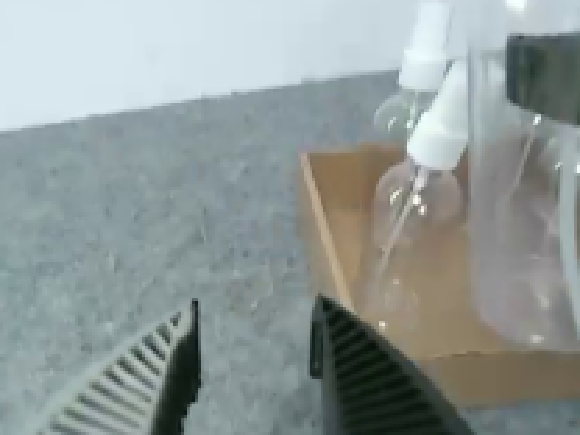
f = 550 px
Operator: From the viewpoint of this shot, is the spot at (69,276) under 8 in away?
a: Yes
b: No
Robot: b
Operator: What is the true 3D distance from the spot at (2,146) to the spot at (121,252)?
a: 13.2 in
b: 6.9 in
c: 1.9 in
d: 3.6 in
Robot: b
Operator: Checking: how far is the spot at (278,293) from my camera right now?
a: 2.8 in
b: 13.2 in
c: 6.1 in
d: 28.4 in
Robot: b
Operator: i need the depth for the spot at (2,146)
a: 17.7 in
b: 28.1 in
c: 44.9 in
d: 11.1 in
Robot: a
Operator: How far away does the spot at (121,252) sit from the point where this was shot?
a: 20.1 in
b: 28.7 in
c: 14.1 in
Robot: c
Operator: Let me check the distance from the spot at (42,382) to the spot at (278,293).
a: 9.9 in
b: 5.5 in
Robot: b
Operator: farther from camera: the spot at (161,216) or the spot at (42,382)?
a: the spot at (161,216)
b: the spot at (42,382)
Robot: a
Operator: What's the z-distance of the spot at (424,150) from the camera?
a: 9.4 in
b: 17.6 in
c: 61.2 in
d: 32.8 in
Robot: a
